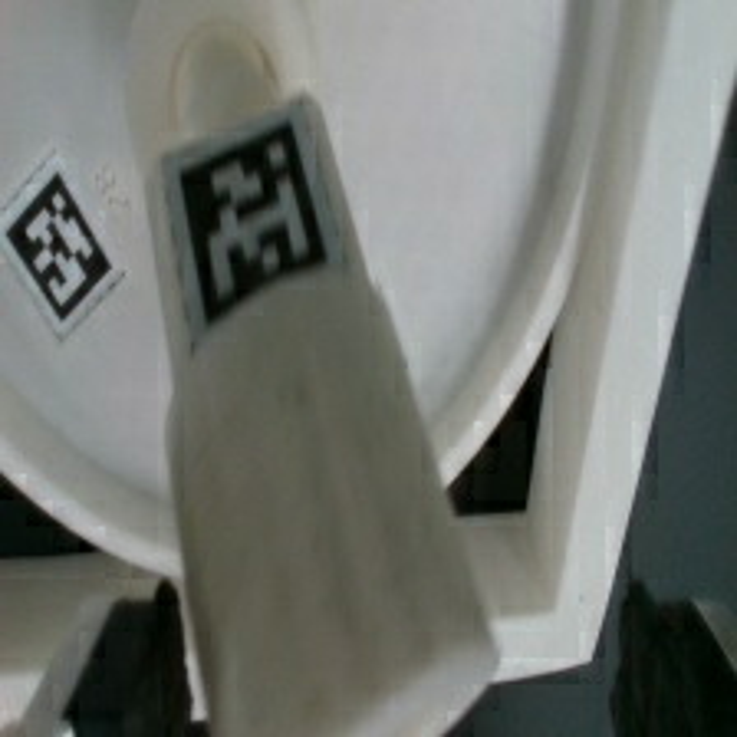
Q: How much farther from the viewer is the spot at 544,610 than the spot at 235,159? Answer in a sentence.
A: Behind the spot at 235,159, at a greater camera distance, sits the spot at 544,610, by 9 cm.
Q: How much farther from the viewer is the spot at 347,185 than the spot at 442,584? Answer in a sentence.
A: Behind the spot at 442,584, at a greater camera distance, sits the spot at 347,185, by 8 cm.
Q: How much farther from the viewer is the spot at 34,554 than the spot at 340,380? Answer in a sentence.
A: Behind the spot at 340,380, at a greater camera distance, sits the spot at 34,554, by 11 cm.
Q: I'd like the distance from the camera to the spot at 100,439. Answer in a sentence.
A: Seen from the camera, the spot at 100,439 lies at a depth of 17 cm.
